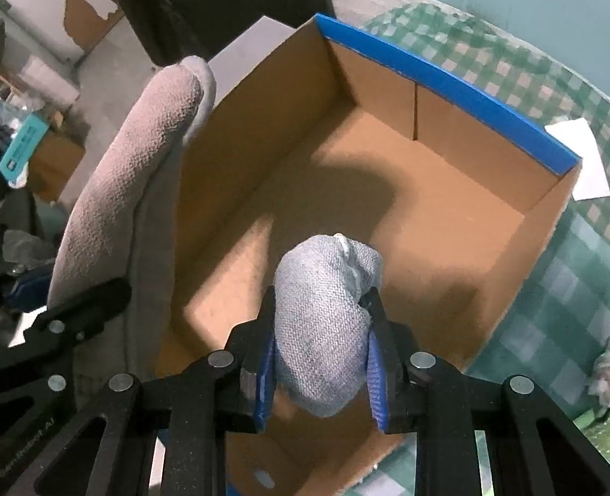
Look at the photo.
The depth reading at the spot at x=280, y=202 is 31.2 cm.
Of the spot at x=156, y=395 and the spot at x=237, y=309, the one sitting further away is the spot at x=237, y=309.
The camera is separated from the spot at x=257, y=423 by 6.7 cm.
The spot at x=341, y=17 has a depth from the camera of 97.3 cm.
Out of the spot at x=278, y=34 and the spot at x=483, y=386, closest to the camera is the spot at x=483, y=386.
